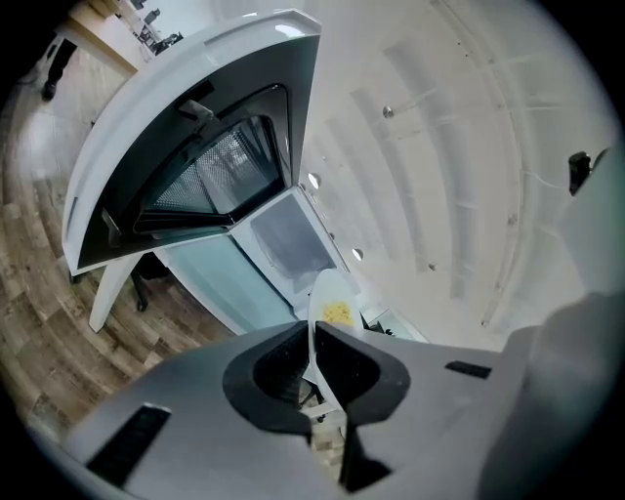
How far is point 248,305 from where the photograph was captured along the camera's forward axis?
1.088 feet

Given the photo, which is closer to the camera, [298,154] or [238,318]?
[298,154]

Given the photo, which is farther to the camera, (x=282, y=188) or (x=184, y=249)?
(x=282, y=188)

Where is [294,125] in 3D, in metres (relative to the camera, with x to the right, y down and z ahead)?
(-0.017, -0.123, 0.120)

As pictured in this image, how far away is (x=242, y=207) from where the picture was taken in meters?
0.33

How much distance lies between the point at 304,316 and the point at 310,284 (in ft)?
0.40

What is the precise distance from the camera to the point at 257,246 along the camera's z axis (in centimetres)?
44.3

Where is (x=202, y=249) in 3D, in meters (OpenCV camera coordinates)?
(-0.240, 0.000, 0.281)

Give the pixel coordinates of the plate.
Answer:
(330, 289)

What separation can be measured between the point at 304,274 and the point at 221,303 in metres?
0.35

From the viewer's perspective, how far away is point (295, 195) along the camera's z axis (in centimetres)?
39.7

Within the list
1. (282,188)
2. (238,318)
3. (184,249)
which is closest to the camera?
(184,249)

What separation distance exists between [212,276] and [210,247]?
7.8 centimetres

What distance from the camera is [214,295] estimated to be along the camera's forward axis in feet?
0.83

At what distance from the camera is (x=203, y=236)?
297mm

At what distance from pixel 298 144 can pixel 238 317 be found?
1.090ft

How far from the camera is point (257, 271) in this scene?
1.544 ft

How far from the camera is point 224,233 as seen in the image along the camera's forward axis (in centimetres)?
39.3
